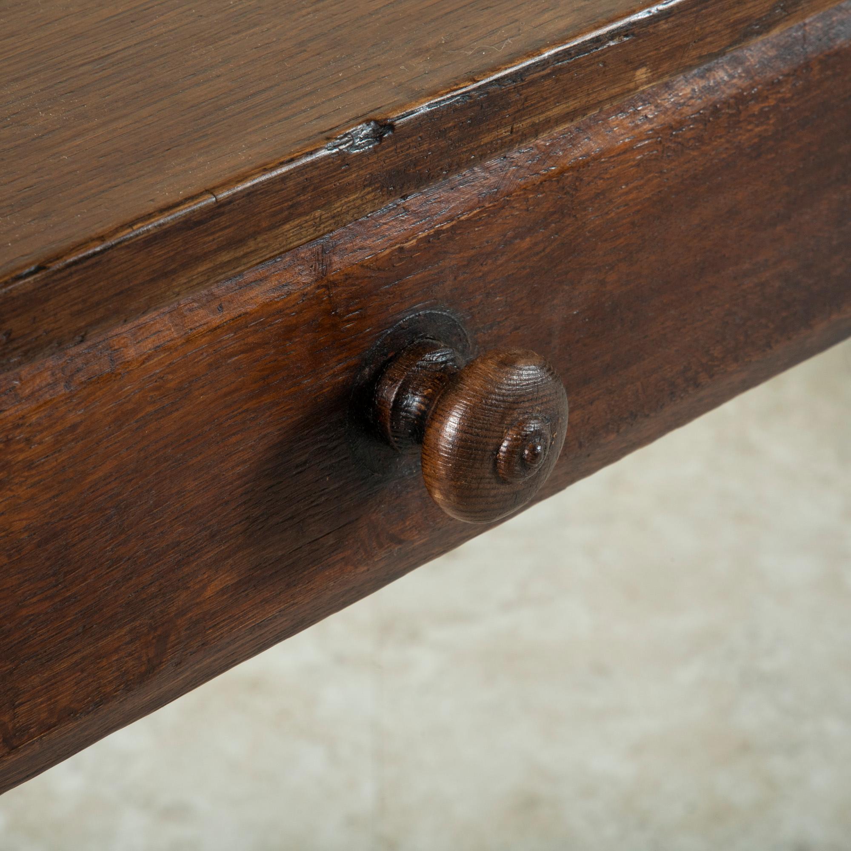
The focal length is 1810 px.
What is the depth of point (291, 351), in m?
0.362
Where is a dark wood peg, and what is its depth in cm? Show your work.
Location: (474, 424)
Endpoints: (384, 370), (550, 470)
Apparent size = sqrt((550 - 384)^2 + (470 - 370)^2) = 194 px
Physical size: about 3.9 cm
Distance from the camera = focal length * physical size / apparent size = 1810 * 3.9 / 194 = 36.4 cm
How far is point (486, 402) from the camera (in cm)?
35.6
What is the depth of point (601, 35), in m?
0.373
